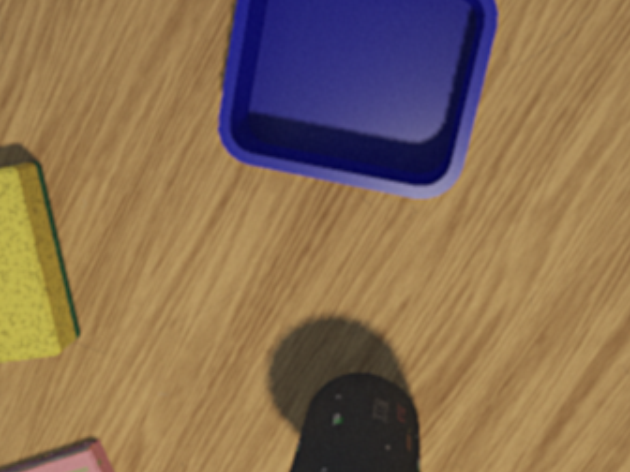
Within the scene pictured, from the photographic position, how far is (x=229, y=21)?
38.5 centimetres

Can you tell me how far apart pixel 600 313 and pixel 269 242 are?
5.86 inches

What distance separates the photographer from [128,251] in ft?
1.345

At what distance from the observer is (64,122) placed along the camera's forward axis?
1.317 feet

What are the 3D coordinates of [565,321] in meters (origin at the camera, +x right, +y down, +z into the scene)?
(0.109, 0.038, 0.395)

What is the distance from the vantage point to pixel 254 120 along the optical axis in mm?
389

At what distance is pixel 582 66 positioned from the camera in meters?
0.375

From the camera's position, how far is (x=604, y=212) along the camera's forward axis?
0.385 metres

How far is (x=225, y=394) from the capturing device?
0.419 meters

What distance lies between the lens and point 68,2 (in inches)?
15.39

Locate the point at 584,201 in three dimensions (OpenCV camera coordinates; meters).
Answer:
(0.113, -0.014, 0.385)
